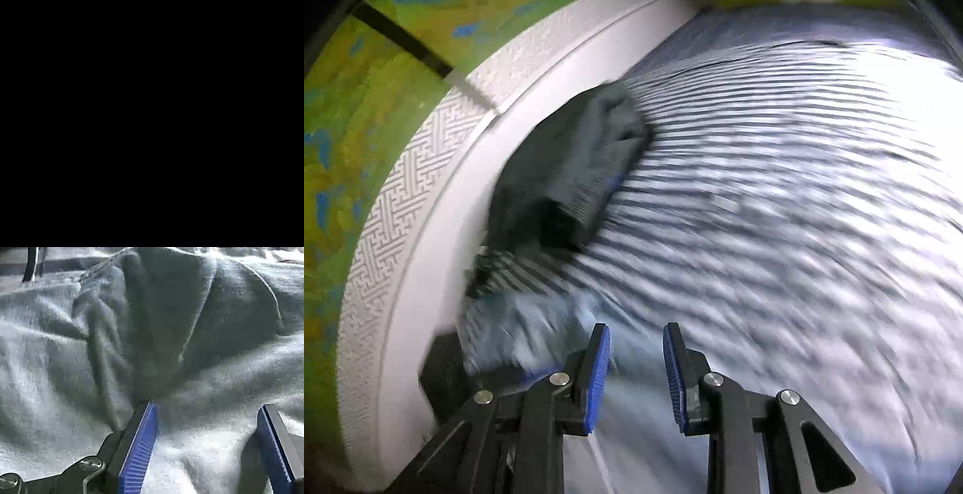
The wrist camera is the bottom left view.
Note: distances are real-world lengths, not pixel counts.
Operator: How much distance lies between pixel (46, 304) and pixel (108, 487), point to point?
Robot: 95 mm
Operator: what's the gap in depth from pixel (129, 431) to pixel (46, 304)
Robot: 37 mm
Operator: Please report the distance between the lens and pixel (155, 283).
Robot: 141 mm
Operator: Distance of pixel (80, 400) from the lens?
Robot: 121 mm
Operator: Pixel (108, 487) is less than 48 mm from camera, true? Reply YES or NO.
Robot: NO
Operator: From this vantage point, how far off is pixel (271, 274)?
Robot: 144 mm
Operator: Please report the distance between the lens and pixel (263, 358).
Robot: 130 mm
